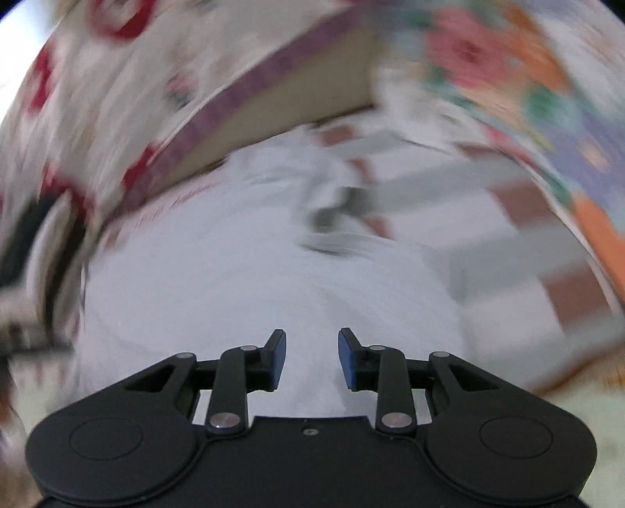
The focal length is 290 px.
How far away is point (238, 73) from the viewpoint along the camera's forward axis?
16.62 inches

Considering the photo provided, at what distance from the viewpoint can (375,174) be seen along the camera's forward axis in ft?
1.124

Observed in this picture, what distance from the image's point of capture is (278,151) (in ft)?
1.401

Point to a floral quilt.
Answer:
(547, 78)

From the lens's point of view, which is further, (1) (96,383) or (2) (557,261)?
(1) (96,383)

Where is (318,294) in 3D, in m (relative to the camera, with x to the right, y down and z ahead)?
(0.009, 0.022, 0.262)

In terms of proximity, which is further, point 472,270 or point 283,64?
point 283,64

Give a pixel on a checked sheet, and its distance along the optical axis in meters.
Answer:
(527, 242), 0.213 meters

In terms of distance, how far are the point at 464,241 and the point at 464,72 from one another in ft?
1.105

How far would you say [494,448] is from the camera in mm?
41

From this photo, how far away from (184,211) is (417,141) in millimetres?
387

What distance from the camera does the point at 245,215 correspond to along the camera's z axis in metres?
0.374

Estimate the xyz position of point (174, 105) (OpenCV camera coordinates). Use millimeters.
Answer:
(-276, -336, 473)

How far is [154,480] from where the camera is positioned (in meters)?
0.035

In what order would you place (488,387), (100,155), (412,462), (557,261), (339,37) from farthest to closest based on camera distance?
(100,155)
(339,37)
(557,261)
(488,387)
(412,462)

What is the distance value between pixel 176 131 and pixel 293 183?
35.2 centimetres

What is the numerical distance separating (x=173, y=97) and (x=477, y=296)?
1.990 feet

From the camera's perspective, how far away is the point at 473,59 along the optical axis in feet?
1.062

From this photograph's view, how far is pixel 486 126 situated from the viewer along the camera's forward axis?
306mm
